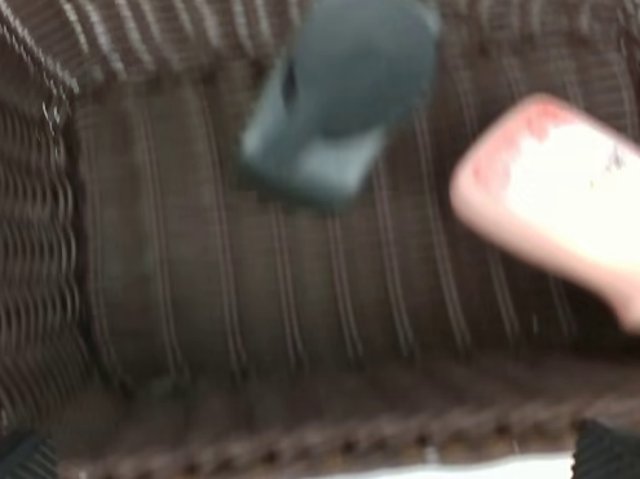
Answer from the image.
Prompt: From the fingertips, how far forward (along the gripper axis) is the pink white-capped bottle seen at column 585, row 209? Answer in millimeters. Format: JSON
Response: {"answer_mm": 141}

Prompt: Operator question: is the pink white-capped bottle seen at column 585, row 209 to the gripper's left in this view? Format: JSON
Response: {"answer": false}

